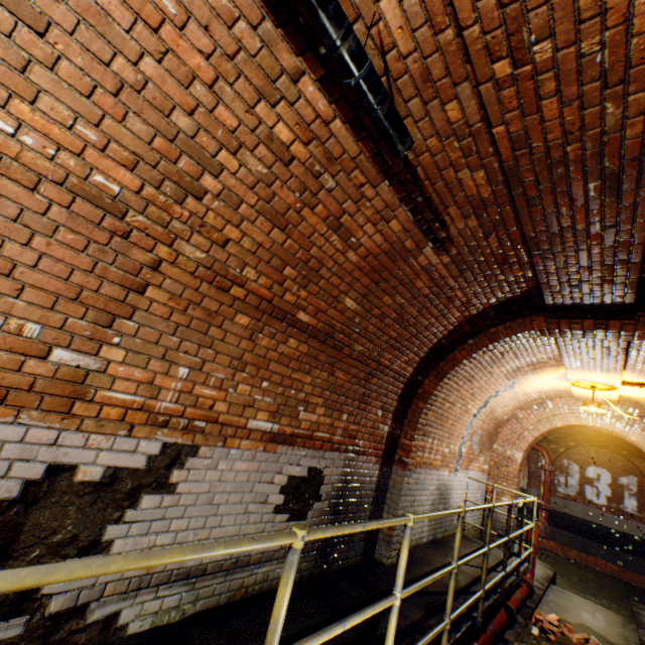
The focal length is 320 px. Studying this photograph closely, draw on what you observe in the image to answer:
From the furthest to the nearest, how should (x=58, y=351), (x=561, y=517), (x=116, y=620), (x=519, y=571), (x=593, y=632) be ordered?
1. (x=561, y=517)
2. (x=593, y=632)
3. (x=519, y=571)
4. (x=116, y=620)
5. (x=58, y=351)

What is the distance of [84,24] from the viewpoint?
1.49 m

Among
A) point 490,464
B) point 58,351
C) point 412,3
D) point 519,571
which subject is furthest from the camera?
point 490,464

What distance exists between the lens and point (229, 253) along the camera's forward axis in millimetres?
2439

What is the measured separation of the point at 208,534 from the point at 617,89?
4.03 meters

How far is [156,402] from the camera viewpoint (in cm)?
234

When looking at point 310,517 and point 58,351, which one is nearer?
point 58,351

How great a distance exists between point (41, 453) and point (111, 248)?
126 cm

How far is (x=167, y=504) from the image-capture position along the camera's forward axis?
2.42 metres

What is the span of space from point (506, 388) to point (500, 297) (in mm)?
4074

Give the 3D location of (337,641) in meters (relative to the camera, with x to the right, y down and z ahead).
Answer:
(0.12, 2.71, 2.74)

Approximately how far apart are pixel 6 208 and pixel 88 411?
3.99 feet

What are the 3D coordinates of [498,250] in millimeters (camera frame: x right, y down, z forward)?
(1816, -744, 3330)

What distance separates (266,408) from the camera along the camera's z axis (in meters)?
3.09

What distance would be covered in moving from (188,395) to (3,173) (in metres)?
1.68

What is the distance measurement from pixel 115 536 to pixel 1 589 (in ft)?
5.78

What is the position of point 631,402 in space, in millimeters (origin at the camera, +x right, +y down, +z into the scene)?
(7135, 1851, 7449)

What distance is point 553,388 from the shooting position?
26.1 ft

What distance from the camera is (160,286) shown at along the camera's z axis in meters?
2.23

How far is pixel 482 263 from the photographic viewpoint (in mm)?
3520

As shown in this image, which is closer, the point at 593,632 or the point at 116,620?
the point at 116,620

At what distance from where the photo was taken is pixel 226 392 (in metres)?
2.75

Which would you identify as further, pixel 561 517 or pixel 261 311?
pixel 561 517
